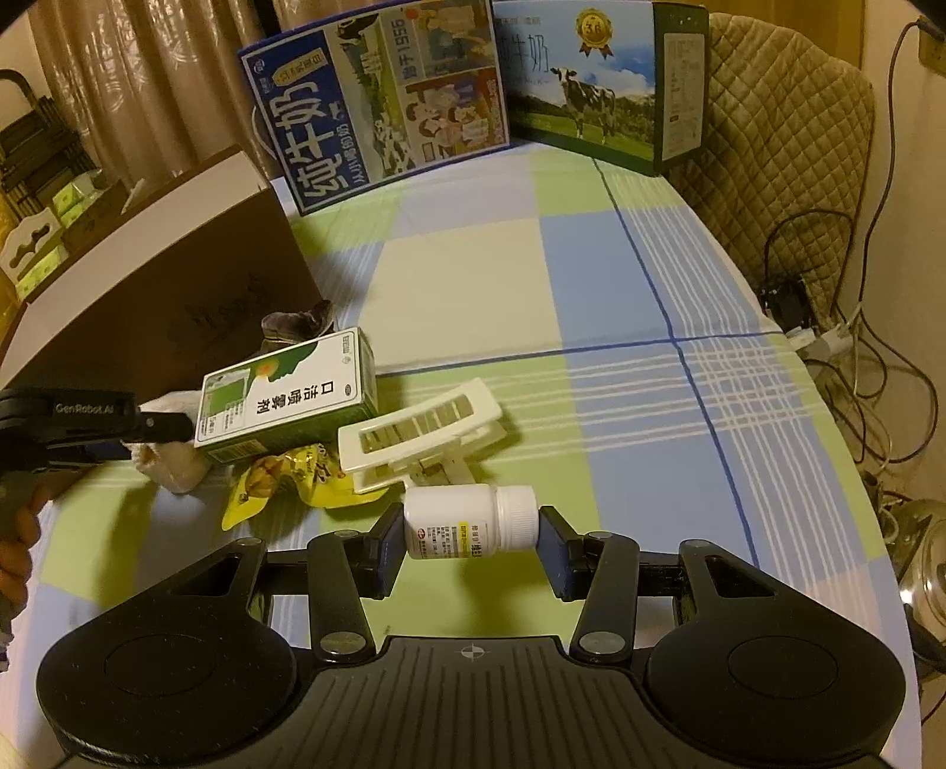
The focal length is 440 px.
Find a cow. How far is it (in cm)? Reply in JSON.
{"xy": [582, 97], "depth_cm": 39.9}
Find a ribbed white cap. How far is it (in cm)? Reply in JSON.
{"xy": [517, 519], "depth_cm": 13.5}
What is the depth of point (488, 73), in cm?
41.1
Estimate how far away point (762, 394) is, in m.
0.234
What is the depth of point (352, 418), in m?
0.236
